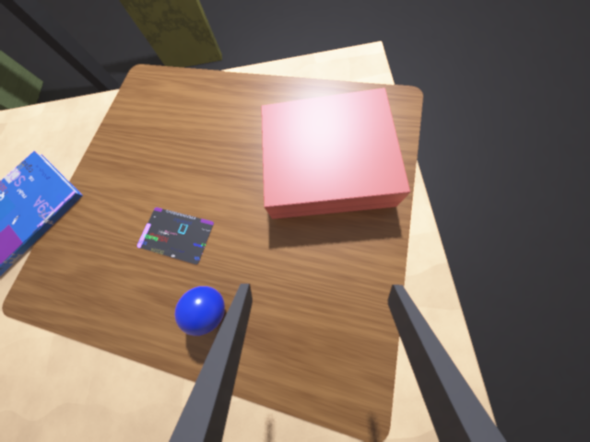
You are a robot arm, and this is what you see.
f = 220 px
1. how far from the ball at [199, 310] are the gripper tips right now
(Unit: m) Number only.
0.130
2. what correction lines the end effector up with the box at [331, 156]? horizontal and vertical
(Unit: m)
right by 0.020, then up by 0.040
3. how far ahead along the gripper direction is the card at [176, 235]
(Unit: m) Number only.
0.129
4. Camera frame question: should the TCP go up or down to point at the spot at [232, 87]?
up
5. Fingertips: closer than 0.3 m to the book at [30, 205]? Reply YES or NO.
NO
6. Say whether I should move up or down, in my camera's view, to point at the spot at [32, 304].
down
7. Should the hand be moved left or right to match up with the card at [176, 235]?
left
